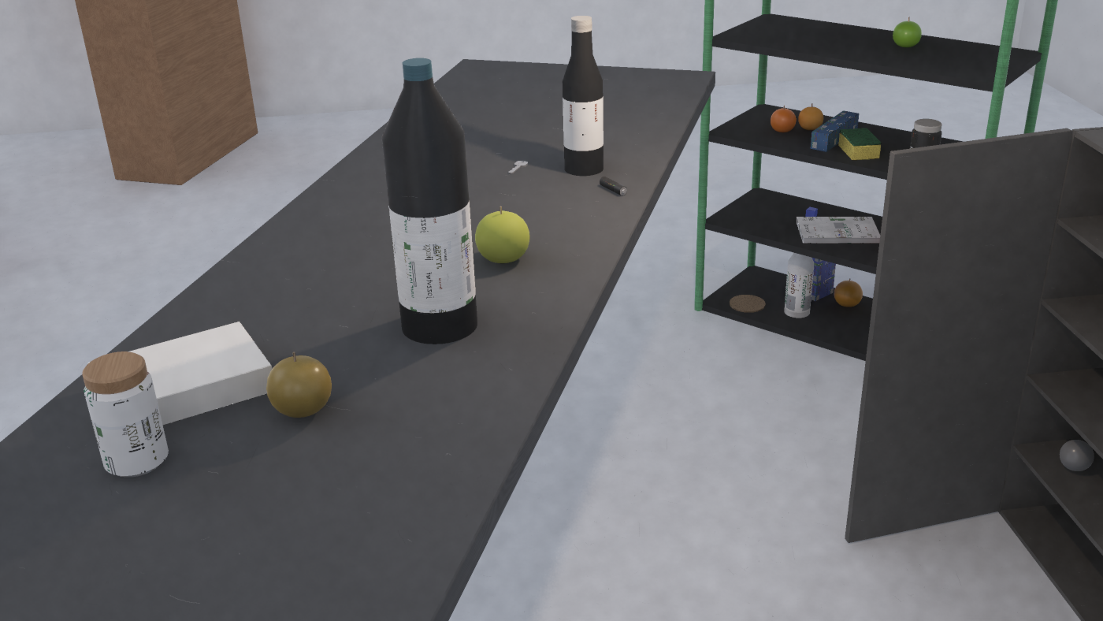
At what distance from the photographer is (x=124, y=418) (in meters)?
1.04

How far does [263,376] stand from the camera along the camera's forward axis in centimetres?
118.8

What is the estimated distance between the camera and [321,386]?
3.725ft

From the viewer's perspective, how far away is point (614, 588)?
6.750ft

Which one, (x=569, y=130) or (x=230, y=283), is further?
(x=569, y=130)

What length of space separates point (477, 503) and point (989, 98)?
3.97 m

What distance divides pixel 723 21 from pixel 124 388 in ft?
12.73

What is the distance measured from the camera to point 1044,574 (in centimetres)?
205.7

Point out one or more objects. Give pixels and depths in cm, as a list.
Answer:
- bottle (429, 212): 120.6 cm
- jar (124, 414): 103.8 cm

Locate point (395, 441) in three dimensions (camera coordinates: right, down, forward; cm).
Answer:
(-15.3, 12.9, 111.5)

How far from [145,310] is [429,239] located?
208.4 cm

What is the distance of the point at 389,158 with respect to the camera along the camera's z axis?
1193 mm

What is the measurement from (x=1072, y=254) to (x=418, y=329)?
4.094ft

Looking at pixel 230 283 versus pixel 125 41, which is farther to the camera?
pixel 125 41

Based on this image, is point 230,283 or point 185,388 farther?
point 230,283

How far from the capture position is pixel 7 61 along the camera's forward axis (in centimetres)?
426.9

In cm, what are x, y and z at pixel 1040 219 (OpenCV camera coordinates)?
(82.2, -15.3, 191.0)

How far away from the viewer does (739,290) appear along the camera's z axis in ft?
9.95
